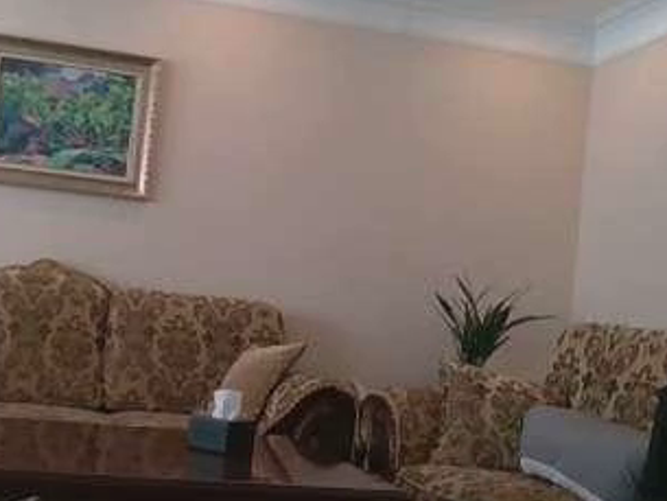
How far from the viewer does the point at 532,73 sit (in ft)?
14.652

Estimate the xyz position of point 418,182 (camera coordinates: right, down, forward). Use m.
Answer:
(0.390, -0.316, 4.210)

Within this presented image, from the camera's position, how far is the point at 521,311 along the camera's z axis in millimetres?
4347

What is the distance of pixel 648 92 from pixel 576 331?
1608 mm

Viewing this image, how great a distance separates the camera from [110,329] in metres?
3.380

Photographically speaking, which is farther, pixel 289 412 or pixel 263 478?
pixel 289 412

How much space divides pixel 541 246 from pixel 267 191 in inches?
55.62

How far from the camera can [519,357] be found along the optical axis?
4.297 m

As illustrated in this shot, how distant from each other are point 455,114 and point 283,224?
102.5 cm

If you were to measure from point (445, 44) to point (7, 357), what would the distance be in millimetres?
2531

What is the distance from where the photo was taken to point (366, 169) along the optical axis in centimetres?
412.1

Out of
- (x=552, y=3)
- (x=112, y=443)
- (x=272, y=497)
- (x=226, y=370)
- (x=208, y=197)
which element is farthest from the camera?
(x=552, y=3)

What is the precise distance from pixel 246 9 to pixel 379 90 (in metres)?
0.729

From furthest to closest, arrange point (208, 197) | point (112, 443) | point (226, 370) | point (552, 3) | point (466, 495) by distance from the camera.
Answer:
point (552, 3)
point (208, 197)
point (226, 370)
point (466, 495)
point (112, 443)

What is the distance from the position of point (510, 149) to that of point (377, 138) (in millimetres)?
697

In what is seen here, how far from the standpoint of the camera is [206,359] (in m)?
3.435

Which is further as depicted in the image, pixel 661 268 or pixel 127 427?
pixel 661 268

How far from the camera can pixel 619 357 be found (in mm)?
2829

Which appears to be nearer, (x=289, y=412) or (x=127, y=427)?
(x=127, y=427)

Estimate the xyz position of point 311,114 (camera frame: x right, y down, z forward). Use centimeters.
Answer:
(-11.3, -62.3, 405.0)

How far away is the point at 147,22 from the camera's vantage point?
381.3cm

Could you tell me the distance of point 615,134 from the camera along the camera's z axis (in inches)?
170.76

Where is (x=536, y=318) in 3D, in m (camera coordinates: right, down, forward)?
(0.969, 0.337, 4.321)
